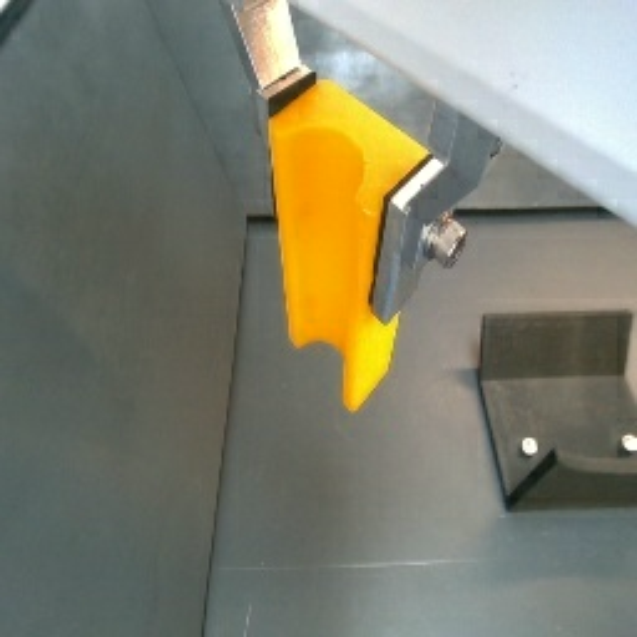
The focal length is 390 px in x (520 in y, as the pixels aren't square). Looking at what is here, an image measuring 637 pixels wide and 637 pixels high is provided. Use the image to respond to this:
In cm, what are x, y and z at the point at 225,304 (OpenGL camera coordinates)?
(-7.5, 1.1, -34.0)

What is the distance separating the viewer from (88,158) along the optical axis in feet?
0.91

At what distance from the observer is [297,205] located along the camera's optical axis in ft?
0.47

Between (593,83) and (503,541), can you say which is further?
(503,541)

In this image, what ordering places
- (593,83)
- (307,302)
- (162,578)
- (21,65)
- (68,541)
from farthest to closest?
(21,65) > (162,578) > (68,541) > (307,302) > (593,83)

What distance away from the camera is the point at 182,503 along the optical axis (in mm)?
256

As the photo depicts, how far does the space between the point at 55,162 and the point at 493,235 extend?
0.38 metres

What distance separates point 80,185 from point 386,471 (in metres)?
0.27

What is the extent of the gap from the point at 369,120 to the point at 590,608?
0.907 ft

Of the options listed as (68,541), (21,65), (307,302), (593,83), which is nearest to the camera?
(593,83)

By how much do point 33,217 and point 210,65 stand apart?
217 millimetres

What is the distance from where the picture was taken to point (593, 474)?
231 mm

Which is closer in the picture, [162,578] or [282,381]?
[162,578]

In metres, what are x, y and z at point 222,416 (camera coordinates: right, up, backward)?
(-0.069, -0.056, -0.302)

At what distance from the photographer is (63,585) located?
19.4cm

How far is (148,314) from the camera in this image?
0.914 ft

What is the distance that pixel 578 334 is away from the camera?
30.8 centimetres

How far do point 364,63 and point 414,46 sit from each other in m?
0.35

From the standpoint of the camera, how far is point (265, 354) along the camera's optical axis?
339 millimetres

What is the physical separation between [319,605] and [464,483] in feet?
0.40

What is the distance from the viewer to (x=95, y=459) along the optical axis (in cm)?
22.3

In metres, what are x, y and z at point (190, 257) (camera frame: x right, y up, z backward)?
(-0.101, 0.040, -0.325)

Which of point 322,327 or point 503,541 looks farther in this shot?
point 503,541
